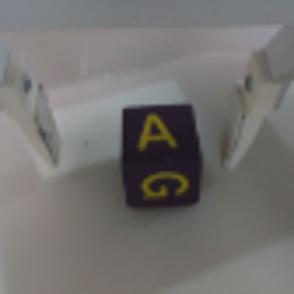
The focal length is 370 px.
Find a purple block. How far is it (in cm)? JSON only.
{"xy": [166, 155], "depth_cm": 15.4}
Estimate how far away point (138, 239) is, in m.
0.166
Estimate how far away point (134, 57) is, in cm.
24.5
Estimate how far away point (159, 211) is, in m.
0.176
